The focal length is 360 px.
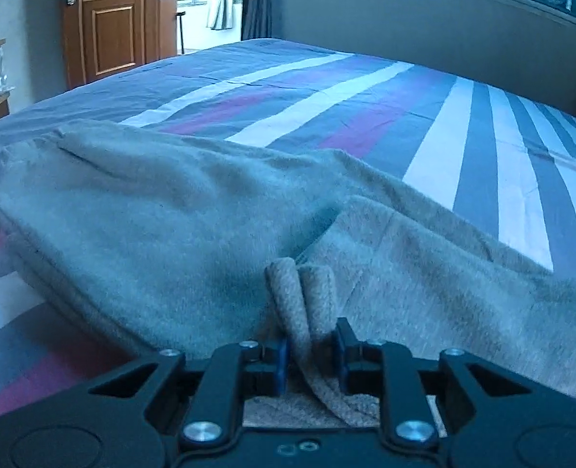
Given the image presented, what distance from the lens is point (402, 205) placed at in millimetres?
298

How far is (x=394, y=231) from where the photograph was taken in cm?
20.1

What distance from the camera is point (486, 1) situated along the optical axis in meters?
1.367

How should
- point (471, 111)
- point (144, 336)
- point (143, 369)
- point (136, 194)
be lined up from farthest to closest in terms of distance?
point (471, 111), point (136, 194), point (144, 336), point (143, 369)

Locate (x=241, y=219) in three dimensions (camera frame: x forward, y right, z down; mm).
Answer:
(266, -35, -11)

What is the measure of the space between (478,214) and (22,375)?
1.357 feet

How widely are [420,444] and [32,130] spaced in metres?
0.697

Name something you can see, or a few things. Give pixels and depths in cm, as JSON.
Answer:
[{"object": "grey pants", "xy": [165, 225], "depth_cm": 26.3}, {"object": "striped bedspread", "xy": [479, 148], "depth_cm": 49.4}]

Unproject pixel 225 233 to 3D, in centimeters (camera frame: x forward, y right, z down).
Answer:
(24.1, -4.3, -0.1)

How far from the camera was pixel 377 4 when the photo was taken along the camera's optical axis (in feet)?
5.256

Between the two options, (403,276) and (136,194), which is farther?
(136,194)

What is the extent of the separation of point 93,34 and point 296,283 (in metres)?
2.403

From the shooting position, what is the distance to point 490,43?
1.458m

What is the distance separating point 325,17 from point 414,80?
3.817 feet

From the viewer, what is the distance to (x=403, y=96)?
708 mm

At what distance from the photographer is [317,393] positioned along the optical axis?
125mm

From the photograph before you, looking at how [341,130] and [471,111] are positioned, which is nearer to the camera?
[341,130]

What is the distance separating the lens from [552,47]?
1.311 meters
